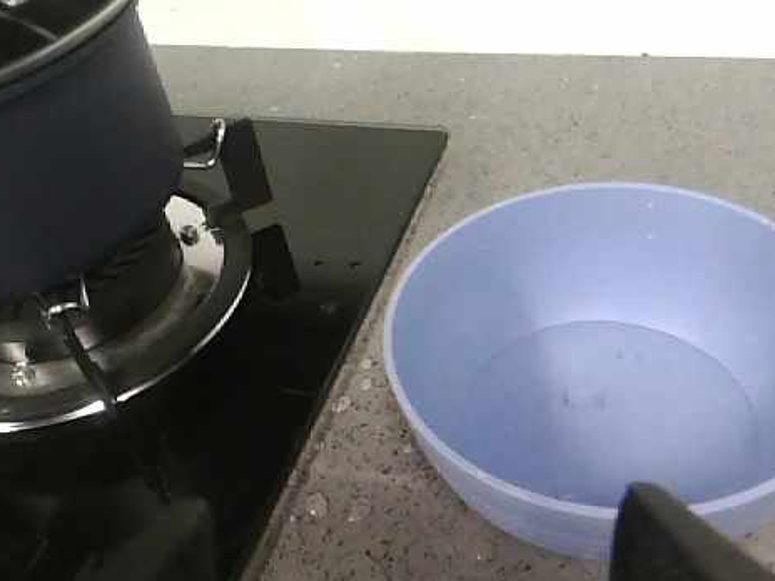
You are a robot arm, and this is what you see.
Tell me if the pot at (x=30, y=144) is on the left or right side of the fingertips as seen in the image.
(1) right
(2) left
(2)
From the camera's view, to reach the lighter blue bowl at (x=595, y=338), which way must the pot at (x=30, y=144) travel horizontally?
(1) right
(2) left
(1)
Picture-wise, does getting the lighter blue bowl at (x=595, y=338) to the pot at (x=30, y=144) require moving it down or up?
(1) down
(2) up
(2)
